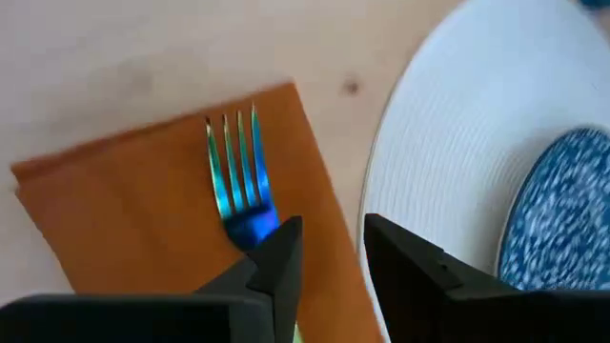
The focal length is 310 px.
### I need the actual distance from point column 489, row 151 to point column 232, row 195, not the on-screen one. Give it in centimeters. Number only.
18.2

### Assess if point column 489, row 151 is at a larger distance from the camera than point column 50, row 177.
Yep

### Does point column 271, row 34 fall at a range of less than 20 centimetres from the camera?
Yep

